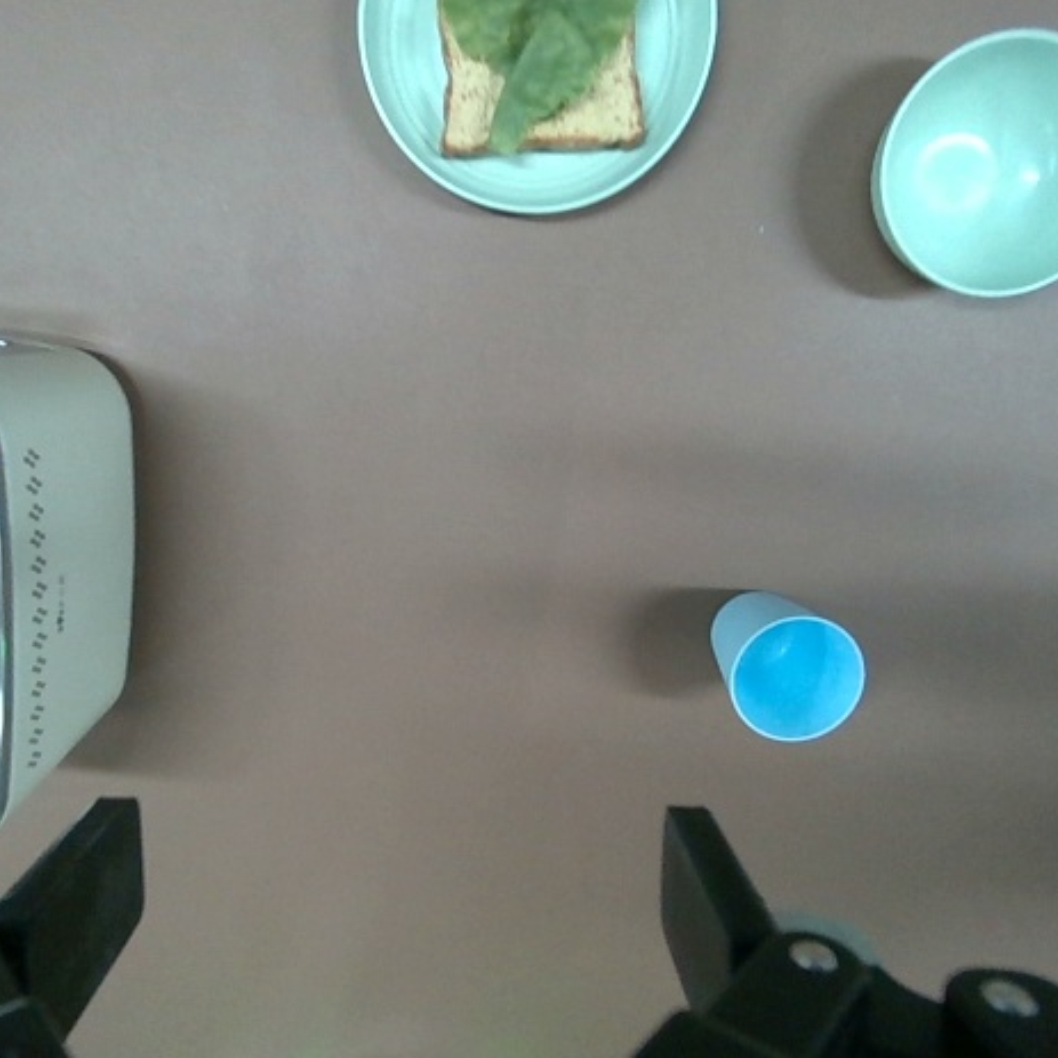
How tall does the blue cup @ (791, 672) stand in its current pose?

7.7 cm.

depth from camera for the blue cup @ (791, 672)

55.7 cm.

